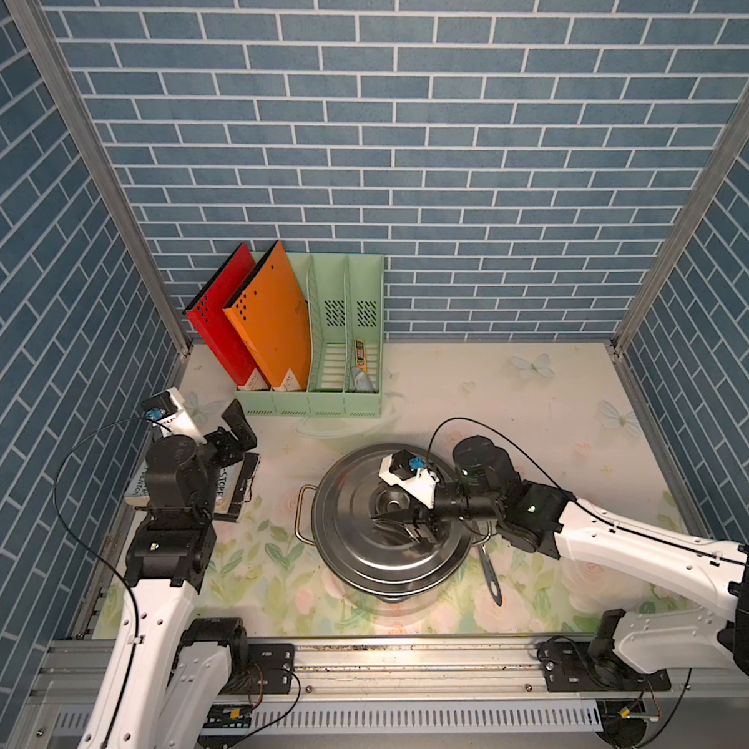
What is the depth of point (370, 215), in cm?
98.6
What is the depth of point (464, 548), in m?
0.71
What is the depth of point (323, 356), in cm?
119.2
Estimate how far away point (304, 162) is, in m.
0.90
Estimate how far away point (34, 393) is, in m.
0.74
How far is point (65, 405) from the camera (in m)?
0.80
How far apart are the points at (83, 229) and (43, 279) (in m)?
0.16
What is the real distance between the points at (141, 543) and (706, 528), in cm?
105.0
